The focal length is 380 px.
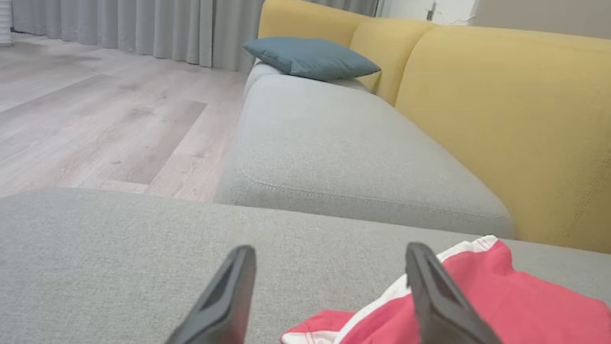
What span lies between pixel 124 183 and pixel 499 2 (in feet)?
5.181

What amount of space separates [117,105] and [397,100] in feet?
4.518

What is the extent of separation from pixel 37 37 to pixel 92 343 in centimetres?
401.0

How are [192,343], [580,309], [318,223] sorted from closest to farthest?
[192,343], [580,309], [318,223]

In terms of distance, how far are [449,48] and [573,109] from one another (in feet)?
2.090

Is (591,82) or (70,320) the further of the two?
(591,82)

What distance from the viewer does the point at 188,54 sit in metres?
3.621

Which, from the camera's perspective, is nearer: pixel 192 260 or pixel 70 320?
pixel 70 320

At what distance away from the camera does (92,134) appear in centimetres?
158.5

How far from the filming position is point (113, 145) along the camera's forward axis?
1.520 metres

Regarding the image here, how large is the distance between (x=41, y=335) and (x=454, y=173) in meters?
0.755

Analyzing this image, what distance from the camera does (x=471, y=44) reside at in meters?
1.144

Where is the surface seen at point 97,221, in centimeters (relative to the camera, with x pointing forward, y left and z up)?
(37.9, 20.2, -4.9)

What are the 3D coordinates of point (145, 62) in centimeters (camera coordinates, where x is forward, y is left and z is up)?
(326.3, 127.9, 86.3)

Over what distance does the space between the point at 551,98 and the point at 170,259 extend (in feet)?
2.485

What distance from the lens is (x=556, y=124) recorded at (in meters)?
0.707

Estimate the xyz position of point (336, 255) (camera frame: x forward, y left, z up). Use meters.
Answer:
(0.375, -0.031, -0.083)

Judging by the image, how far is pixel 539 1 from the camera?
4.394 ft

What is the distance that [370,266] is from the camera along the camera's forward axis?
362 mm

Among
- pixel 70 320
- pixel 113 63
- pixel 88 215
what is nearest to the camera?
pixel 70 320

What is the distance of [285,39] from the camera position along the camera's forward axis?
6.221 feet

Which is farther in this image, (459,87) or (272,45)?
(272,45)

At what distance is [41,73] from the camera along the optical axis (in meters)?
2.348
